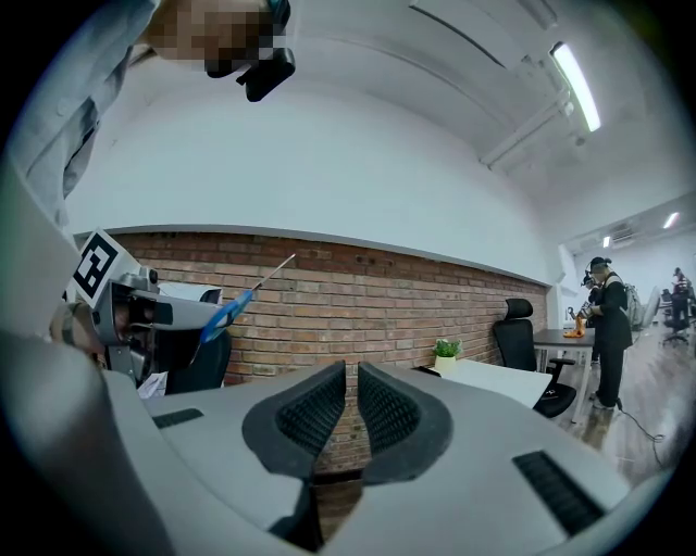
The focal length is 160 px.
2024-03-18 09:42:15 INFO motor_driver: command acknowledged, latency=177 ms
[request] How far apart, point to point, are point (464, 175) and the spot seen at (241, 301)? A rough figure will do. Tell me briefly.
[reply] roughly 193 cm
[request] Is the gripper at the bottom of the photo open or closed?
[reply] Nearly closed, with a small gap
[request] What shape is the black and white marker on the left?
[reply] The black and white marker is square.
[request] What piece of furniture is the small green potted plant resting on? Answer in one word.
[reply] Table
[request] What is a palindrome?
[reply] A palindrome is a word or phrase that reads the same forwards and backwards.
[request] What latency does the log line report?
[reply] 177 ms
